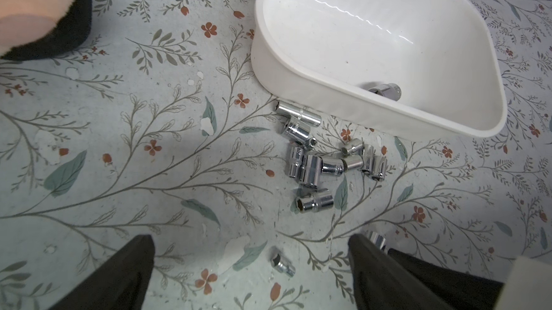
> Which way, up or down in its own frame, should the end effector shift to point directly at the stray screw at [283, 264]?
The gripper should go down.
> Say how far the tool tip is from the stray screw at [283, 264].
That's about 8.7 centimeters.
